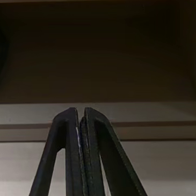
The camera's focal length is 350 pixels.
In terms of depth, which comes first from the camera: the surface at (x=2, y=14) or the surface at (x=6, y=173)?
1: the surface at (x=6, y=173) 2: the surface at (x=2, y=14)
1
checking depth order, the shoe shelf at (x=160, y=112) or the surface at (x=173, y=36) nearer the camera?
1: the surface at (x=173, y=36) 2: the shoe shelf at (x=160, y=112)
2
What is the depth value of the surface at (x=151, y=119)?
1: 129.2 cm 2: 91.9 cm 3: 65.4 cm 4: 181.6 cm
2
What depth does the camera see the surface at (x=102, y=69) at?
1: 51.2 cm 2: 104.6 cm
2
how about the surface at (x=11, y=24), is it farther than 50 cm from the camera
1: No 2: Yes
2
